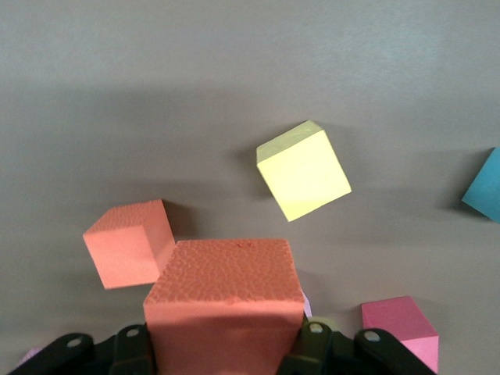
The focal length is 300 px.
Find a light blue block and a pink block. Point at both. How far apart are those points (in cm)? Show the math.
Light blue block: pixel (481, 195), depth: about 29.7 cm
Pink block: pixel (130, 244), depth: about 27.6 cm
Gap across the image: about 34.2 cm
Depth gap = 29.7 - 27.6 = 2.1 cm
Distance = sqrt(gap across the image^2 + depth gap^2) = sqrt(34.2^2 + 2.1^2) = 34.3 cm
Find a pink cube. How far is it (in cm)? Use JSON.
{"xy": [398, 316], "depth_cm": 34.1}
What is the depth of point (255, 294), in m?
0.11
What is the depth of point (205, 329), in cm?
11.2
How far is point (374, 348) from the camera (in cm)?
10.0
